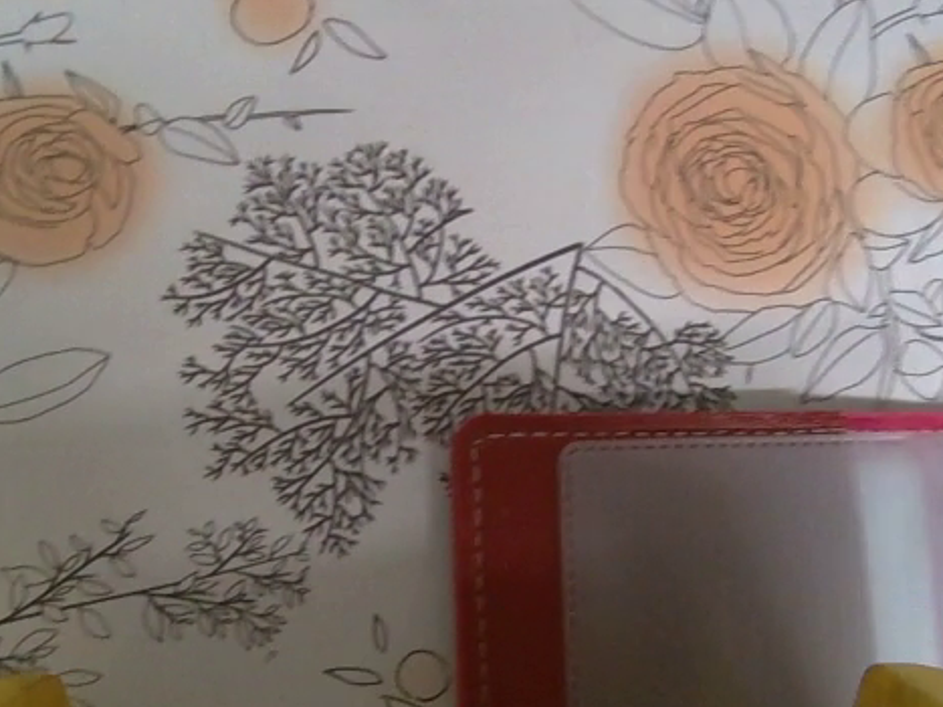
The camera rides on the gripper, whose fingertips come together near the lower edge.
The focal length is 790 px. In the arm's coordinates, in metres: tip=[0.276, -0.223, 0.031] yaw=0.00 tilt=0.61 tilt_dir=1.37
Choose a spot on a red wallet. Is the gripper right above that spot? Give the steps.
Red wallet: at (685, 582)
Where the gripper would land: (446, 681)
Error right in the image ≈ 0.036 m
Error up in the image ≈ 0.012 m
Image right, in the arm's axes = (cos(yaw), sin(yaw)) = (cos(0.00), sin(0.00)) = (1.000, 0.000)
Image up, in the arm's axes = (-sin(yaw), cos(yaw)) = (0.000, 1.000)
Move = error right · image right + error up · image up = 0.036 · (1.000, 0.000) + 0.012 · (0.000, 1.000) = (0.036, 0.012) m
Goal = tip + move = (0.276, -0.223) + (0.036, 0.012) = (0.312, -0.211) m
Length of the move = √(0.036² + 0.012²) = 0.038 m
Lined up (within 0.02 m)? 0.038 ≥ 0.02, so no
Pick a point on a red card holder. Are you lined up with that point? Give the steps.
Red card holder: at (513, 697)
Where the gripper would land: (446, 681)
Error right in the image ≈ 0.009 m
Error up in the image ≈ -0.003 m
Image right, in the arm's axes = (cos(yaw), sin(yaw)) = (cos(0.00), sin(0.00)) = (1.000, 0.000)
Image up, in the arm's axes = (-sin(yaw), cos(yaw)) = (0.000, 1.000)
Move = error right · image right + error up · image up = 0.009 · (1.000, 0.000) + (-0.003) · (0.000, 1.000) = (0.009, -0.003) m
Goal = tip + move = (0.276, -0.223) + (0.009, -0.003) = (0.285, -0.226) m
Length of the move = √(0.009² + (-0.003)²) = 0.009 m
Lined up (within 0.02 m)? 0.009 < 0.02, so yes
